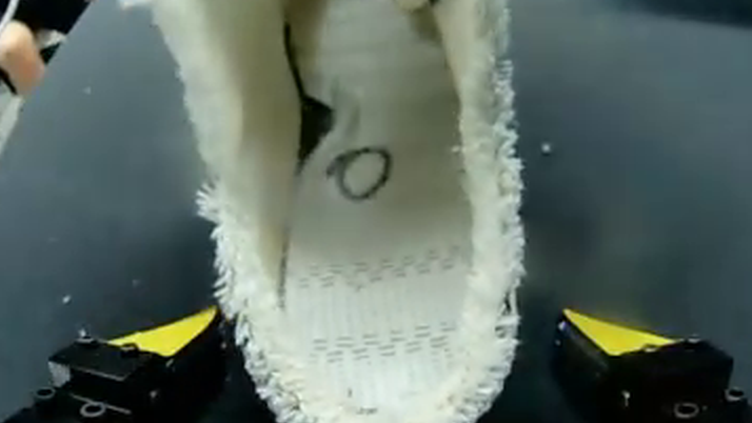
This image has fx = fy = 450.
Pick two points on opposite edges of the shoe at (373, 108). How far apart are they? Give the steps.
True size ≈ 7.6 cm
Edges: (200, 162), (510, 66)
Size in the image = √((510 - 200)² + (162 - 66)²) = 325 px
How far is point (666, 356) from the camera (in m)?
0.07
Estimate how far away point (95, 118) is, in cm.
19.9
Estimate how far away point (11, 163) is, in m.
0.18
